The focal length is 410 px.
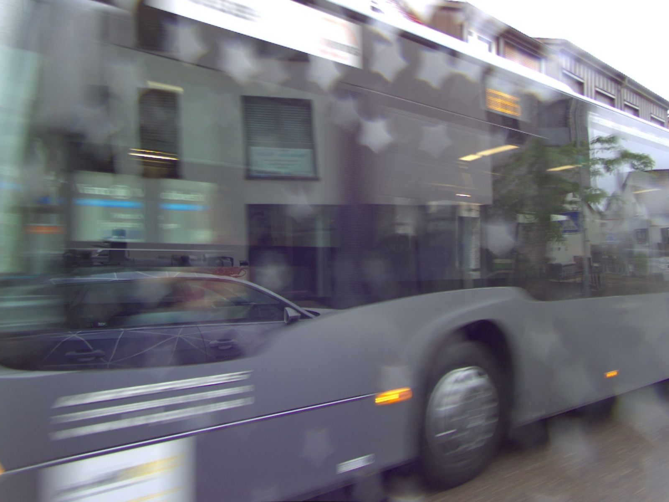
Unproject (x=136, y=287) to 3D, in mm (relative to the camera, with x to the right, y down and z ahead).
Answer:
(-823, 146, 1666)

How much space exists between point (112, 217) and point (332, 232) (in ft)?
3.48

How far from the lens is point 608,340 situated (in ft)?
12.5

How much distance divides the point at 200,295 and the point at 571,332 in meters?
2.91

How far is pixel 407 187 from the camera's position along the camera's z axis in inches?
221

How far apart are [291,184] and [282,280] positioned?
1.78 ft

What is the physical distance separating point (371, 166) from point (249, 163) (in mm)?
643

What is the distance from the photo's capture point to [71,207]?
139 centimetres

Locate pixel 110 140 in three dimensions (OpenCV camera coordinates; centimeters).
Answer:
(-85, -40, 152)

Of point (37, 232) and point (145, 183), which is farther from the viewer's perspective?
point (145, 183)

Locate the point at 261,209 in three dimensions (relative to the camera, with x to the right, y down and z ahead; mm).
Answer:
(-386, -211, 2174)

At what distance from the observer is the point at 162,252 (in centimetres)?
166

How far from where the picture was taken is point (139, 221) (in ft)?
5.22

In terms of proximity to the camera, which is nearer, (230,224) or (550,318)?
(230,224)

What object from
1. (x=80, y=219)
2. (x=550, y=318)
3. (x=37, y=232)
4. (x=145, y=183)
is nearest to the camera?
(x=37, y=232)

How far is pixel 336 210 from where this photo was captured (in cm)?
218

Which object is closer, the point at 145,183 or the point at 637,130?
the point at 145,183

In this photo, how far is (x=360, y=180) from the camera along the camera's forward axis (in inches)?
87.8

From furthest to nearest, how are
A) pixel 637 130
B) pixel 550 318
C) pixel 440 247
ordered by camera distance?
pixel 637 130, pixel 550 318, pixel 440 247

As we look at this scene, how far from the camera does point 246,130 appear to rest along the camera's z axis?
200 centimetres

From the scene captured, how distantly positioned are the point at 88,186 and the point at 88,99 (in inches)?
11.5

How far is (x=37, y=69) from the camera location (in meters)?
1.41

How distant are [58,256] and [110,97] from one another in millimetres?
588
